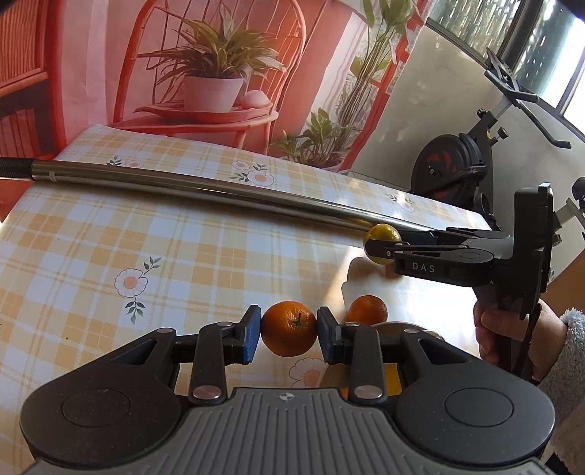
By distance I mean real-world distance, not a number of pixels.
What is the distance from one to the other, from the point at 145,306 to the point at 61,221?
15.1 cm

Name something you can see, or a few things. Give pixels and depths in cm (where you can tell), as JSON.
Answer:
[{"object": "smaller mandarin", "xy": [368, 310], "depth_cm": 24.1}, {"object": "orange", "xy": [289, 328], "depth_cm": 12.9}, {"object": "yellow-green citrus", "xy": [382, 234]}]

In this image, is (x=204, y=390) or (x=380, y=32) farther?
(x=380, y=32)

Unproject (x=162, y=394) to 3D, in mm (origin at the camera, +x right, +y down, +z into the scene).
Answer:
(-31, 36, 56)

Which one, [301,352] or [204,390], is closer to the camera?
[204,390]

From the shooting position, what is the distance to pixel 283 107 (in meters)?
0.669

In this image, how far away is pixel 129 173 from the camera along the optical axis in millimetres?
268

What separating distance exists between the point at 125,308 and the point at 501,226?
147.8 centimetres

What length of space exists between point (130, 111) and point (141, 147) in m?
0.162

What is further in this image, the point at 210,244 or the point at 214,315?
the point at 210,244

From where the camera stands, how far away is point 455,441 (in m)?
0.038

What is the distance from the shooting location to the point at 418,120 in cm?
127.9

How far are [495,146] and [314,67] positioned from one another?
111.9 centimetres

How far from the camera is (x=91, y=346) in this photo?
6.45 inches

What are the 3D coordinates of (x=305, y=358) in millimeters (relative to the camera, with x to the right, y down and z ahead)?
(15, 93, 219)

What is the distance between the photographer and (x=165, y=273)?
232mm

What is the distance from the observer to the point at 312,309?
0.256 m

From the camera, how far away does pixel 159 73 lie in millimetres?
398
